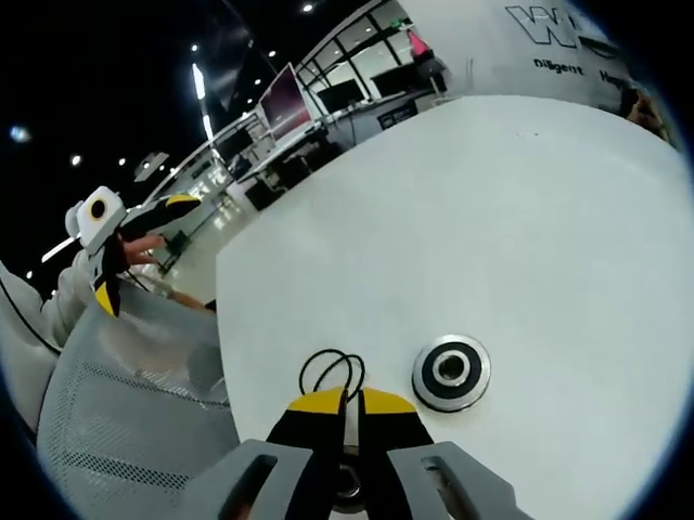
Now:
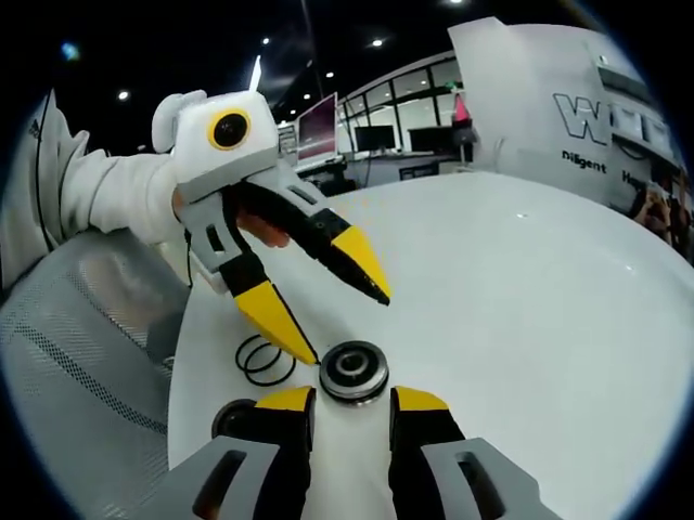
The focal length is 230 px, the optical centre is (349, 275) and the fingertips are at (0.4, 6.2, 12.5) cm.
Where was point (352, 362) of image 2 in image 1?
[451, 367]
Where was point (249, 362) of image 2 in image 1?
[321, 384]
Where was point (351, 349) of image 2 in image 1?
[446, 351]
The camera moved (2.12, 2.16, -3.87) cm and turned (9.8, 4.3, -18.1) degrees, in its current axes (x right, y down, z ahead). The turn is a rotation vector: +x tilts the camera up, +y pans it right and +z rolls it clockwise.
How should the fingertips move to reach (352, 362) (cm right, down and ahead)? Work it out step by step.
Same point in image 1: (451, 367)
Lens distortion: too large to triangulate
Depth ≈ 13.1 cm
Right of the camera ≈ 0.2 cm
Down from the camera ≈ 5.2 cm
From the fingertips = (right, down, depth) - fingertips = (0.2, 5.2, 13.1) - (0.4, 6.2, 12.5) = (-0.2, -1.0, 0.6) cm
Is that point where the fingertips would close? maybe
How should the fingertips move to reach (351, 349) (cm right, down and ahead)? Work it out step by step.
Same point in image 1: (446, 351)
Lens distortion: too large to triangulate
Depth ≈ 14.0 cm
Right of the camera ≈ 0.1 cm
Down from the camera ≈ 4.7 cm
From the fingertips = (right, down, depth) - fingertips = (0.1, 4.7, 14.0) - (0.4, 6.2, 12.5) = (-0.3, -1.5, 1.5) cm
Is that point where the fingertips would close? maybe
